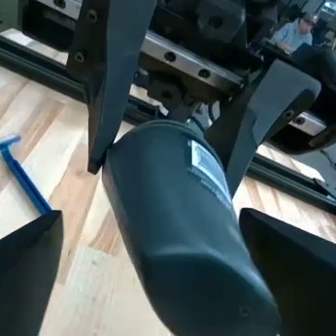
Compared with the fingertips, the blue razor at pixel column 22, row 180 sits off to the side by 11.9 cm to the left.
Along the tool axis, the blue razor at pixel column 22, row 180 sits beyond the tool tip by 20.4 cm.
